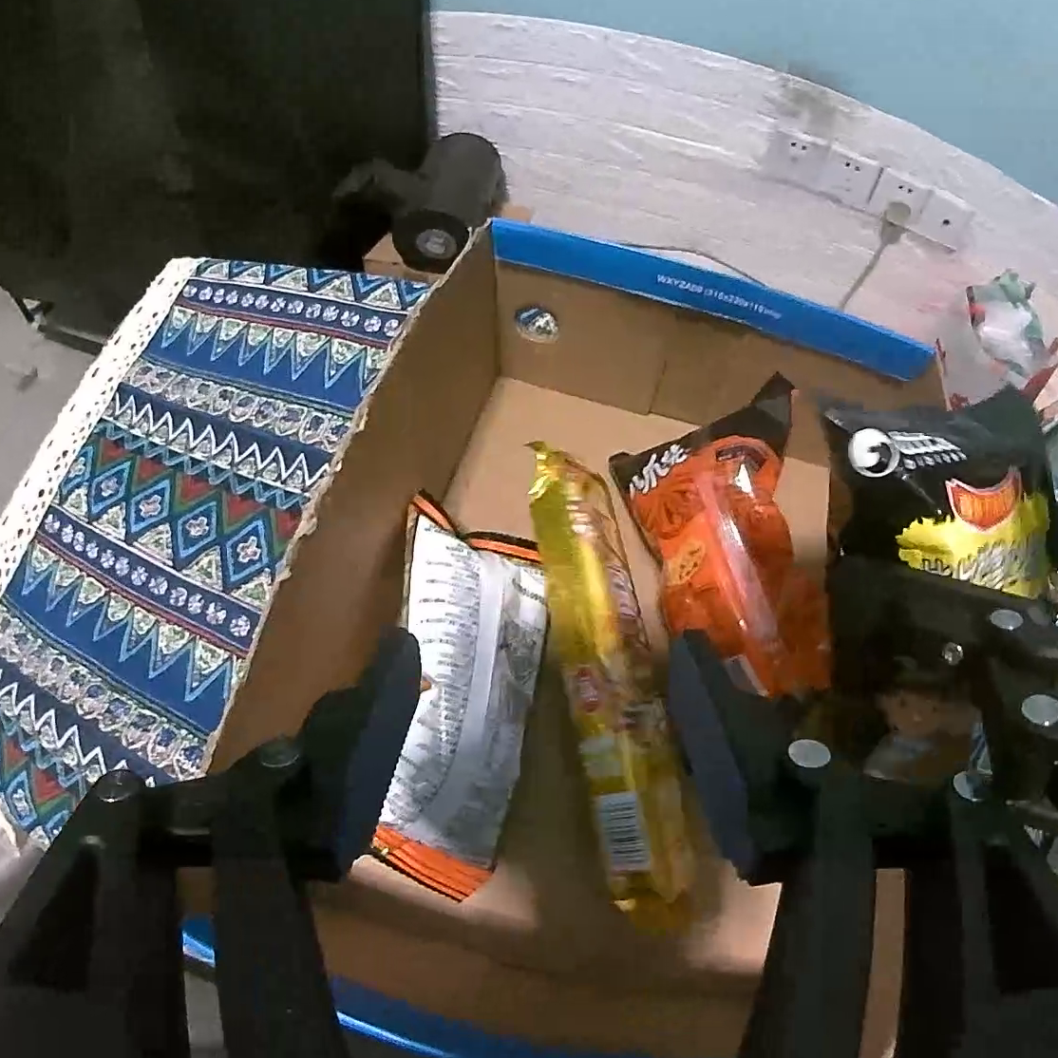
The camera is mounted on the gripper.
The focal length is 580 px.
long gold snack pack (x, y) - (612, 686)
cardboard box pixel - (393, 458)
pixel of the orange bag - (726, 572)
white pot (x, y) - no white pot in this image
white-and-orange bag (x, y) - (469, 657)
